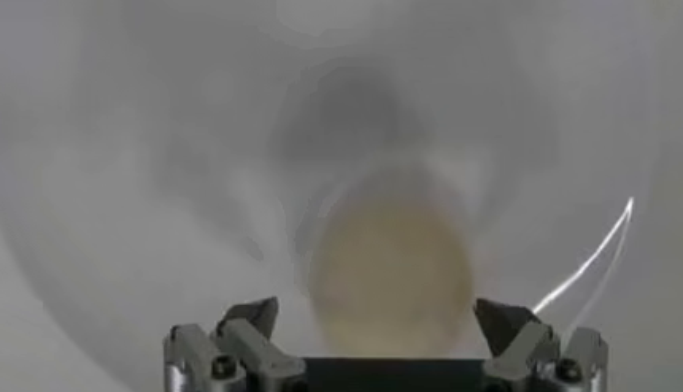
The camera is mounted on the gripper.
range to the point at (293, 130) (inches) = 10.4
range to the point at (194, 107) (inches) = 10.1
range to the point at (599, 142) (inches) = 11.0
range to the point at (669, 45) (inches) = 11.4
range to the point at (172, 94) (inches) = 10.0
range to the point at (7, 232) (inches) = 9.8
